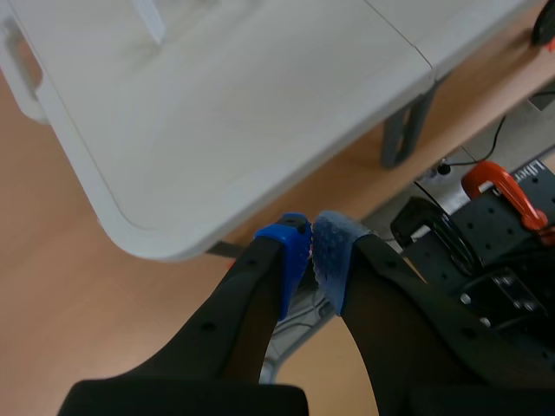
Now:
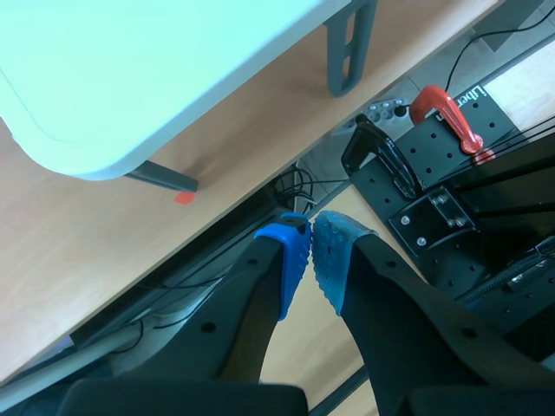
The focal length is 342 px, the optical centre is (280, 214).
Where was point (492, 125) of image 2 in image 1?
[553, 200]
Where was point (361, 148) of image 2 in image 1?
[414, 220]
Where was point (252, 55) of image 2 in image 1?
[322, 150]
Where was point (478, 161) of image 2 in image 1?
[543, 239]
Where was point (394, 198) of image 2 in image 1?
[451, 275]
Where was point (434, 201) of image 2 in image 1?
[498, 280]
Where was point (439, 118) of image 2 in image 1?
[496, 193]
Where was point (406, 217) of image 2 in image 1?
[466, 296]
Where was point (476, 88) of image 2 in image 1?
[535, 163]
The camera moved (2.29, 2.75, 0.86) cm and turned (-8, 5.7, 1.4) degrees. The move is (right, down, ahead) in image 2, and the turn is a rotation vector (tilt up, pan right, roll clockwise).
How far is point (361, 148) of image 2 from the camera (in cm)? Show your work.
Match in image 1: (414, 220)
Lens distortion: small
With the camera's turn undone = (414, 220) rotated by (8, -5.7, -1.4) degrees = (376, 170)
Shift in y = 170 − 148 = 22 px
Pixels from centre = 170 − 214 = -44 px
Depth = (focal length × move down − pixels from centre × move ahead) / shift = (342 × 2.75 − (-44) × 0.86) / 22 = (940.5 − (-37.84)) / 22 = 978.34 / 22 = 44.5 cm
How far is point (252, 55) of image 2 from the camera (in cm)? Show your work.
Match in image 1: (322, 150)
Lens distortion: small
With the camera's turn undone = (322, 150) rotated by (8, -5.7, -1.4) degrees = (286, 99)
Shift in y = 99 − 55 = 44 px
Pixels from centre = 99 − 214 = -115 px
Depth = (focal length × move down − pixels from centre × move ahead) / shift = (342 × 2.75 − (-115) × 0.86) / 44 = (940.5 − (-98.9)) / 44 = 1039.4 / 44 = 23.6 cm
